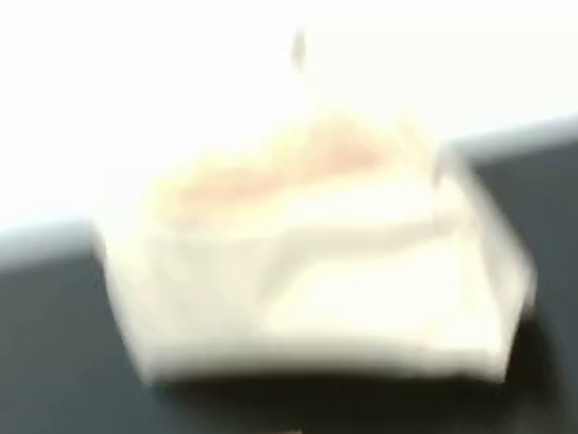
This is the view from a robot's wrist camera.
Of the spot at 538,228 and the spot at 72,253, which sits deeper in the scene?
The spot at 72,253 is deeper.
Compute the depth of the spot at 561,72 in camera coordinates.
About 23.0 inches.
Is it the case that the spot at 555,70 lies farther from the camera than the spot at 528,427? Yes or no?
Yes
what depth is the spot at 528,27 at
It's 22.7 inches away.
